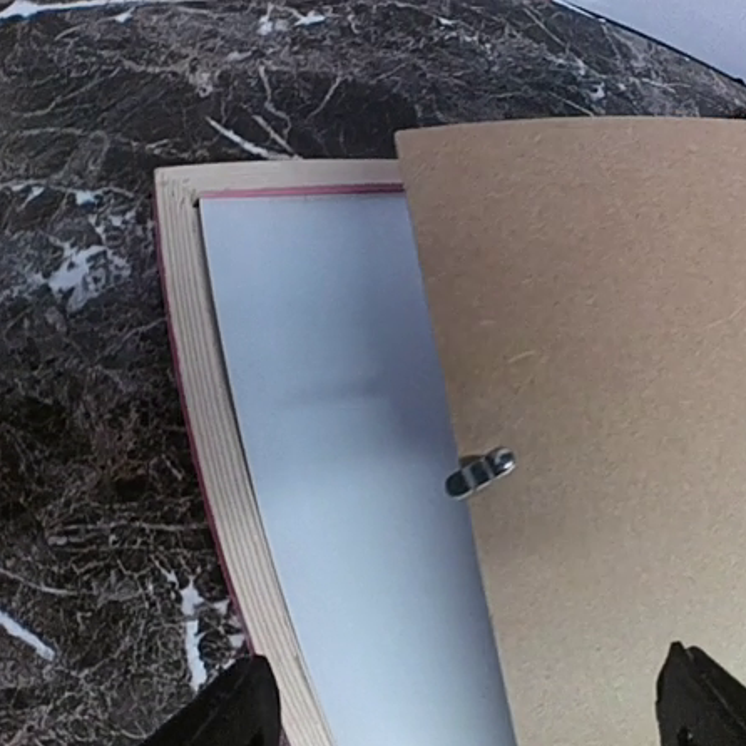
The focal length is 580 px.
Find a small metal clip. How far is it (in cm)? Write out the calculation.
Pixel: (477, 472)
Endpoints: (447, 488), (511, 450)
Size in the image = √((511 - 447)² + (488 - 450)²) = 74 px
True size ≈ 2.3 cm
Distance from the camera = focal length × true size / size in the image = 580 × 2.3 / 74 = 18.0 cm
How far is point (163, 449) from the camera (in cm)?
18.9
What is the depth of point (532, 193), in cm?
18.8
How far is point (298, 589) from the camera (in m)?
0.200
